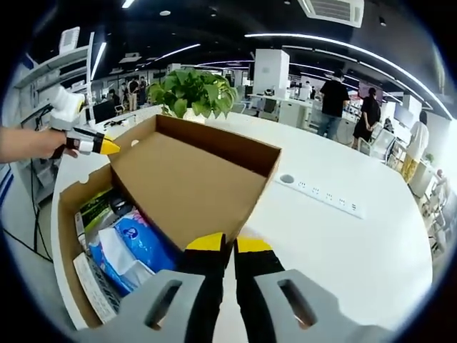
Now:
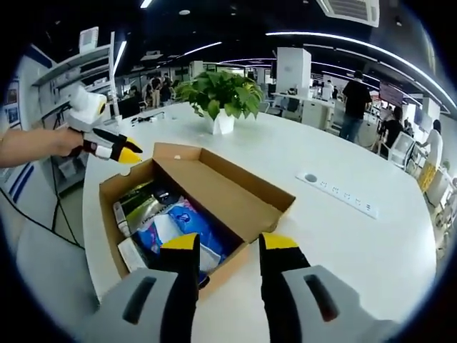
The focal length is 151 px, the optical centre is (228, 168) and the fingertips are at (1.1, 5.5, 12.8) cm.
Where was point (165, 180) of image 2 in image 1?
[121, 187]
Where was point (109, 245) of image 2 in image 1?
[63, 261]
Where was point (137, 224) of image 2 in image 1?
[92, 238]
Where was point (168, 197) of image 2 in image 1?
[123, 207]
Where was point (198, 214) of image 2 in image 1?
[149, 227]
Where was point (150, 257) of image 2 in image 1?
[103, 275]
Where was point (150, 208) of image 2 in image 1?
[105, 219]
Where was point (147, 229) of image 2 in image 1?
[98, 244]
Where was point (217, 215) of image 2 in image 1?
[165, 229]
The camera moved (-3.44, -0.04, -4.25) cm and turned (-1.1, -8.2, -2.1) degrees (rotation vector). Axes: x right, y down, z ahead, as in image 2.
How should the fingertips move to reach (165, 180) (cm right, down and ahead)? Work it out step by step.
Same point in image 1: (121, 187)
Lens distortion: too large to triangulate
Depth by eye ≈ 30.5 cm
Right of the camera ≈ -13.6 cm
Down from the camera ≈ 2.5 cm
Offset = (right, down, depth) - fingertips = (-13.6, 2.5, 30.5) - (1.1, 5.5, 12.8) = (-14.7, -3.0, 17.7) cm
Between the fingers? no
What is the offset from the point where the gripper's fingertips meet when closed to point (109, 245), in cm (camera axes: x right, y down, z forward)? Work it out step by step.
Same point in image 1: (63, 261)
Lens distortion: too large to triangulate
Depth by eye ≈ 13.8 cm
Right of the camera ≈ -16.4 cm
Down from the camera ≈ 10.6 cm
Offset = (right, down, depth) - fingertips = (-16.4, 10.6, 13.8) - (1.1, 5.5, 12.8) = (-17.5, 5.1, 1.0) cm
Between the fingers? no
